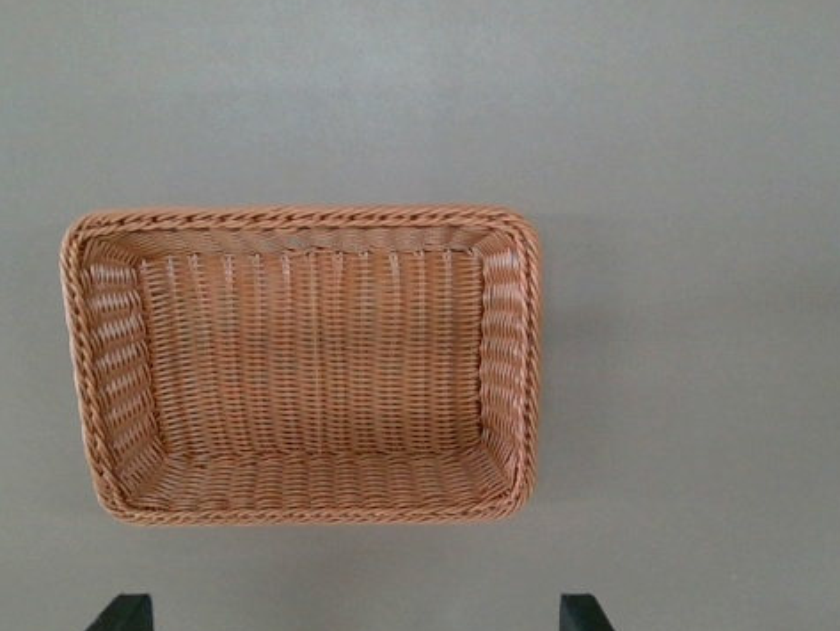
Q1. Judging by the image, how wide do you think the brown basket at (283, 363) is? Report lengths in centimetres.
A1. 23.6 cm

